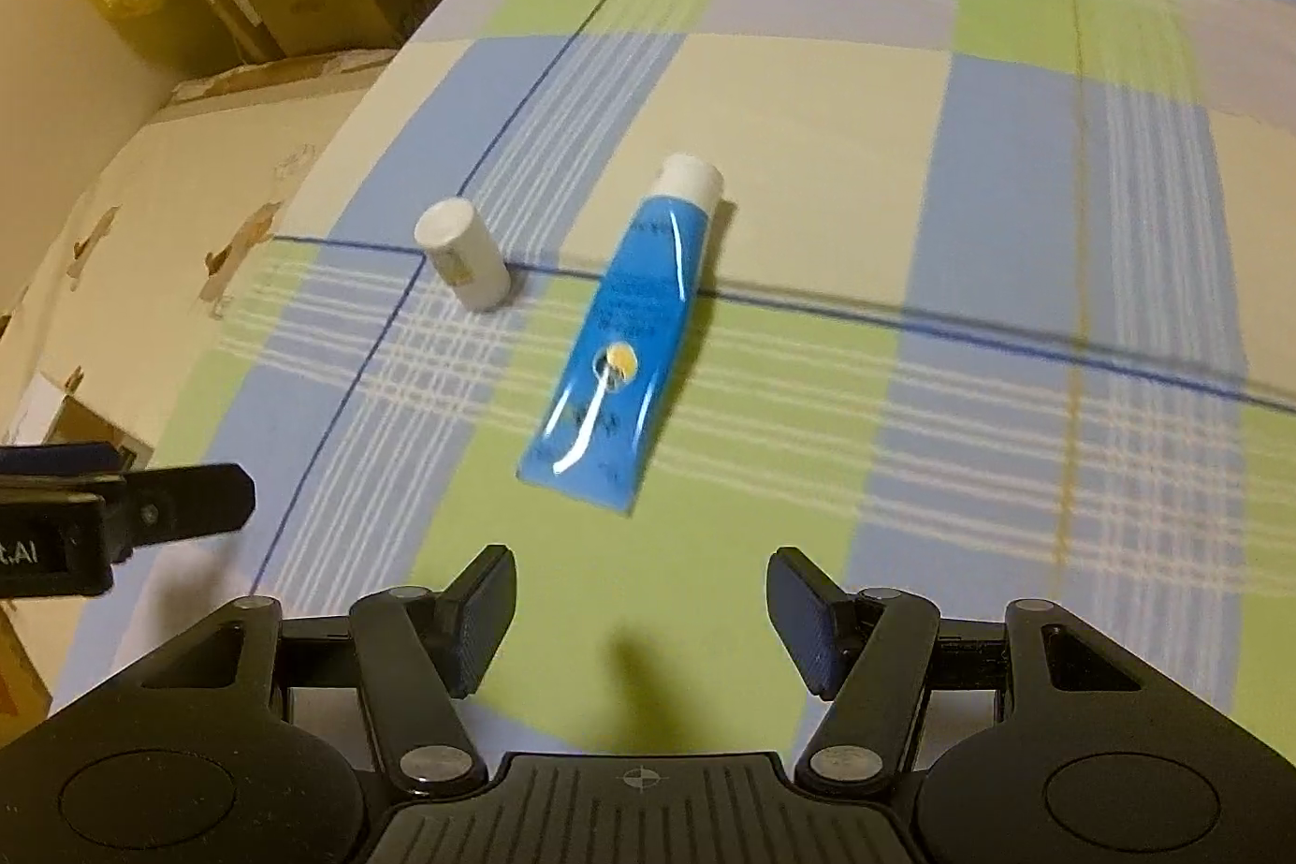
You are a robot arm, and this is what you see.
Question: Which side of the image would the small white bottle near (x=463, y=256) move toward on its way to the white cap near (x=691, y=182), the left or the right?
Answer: right

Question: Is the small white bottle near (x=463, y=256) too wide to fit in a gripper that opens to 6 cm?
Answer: nope

